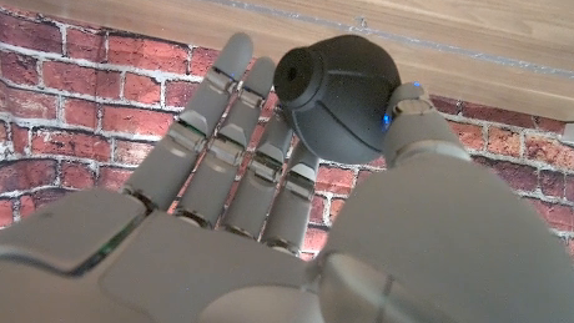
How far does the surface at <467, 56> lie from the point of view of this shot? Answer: About 426 mm.
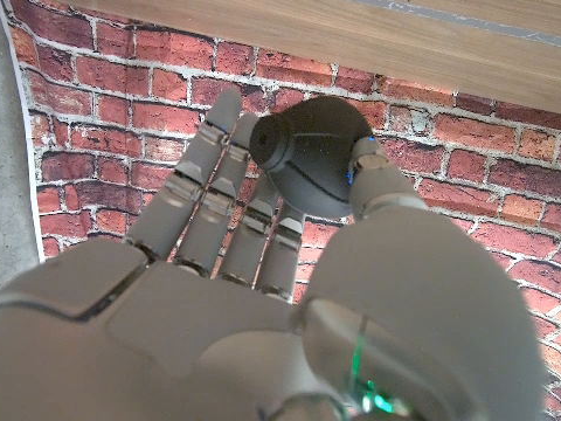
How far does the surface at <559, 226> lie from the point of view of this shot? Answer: About 672 mm.
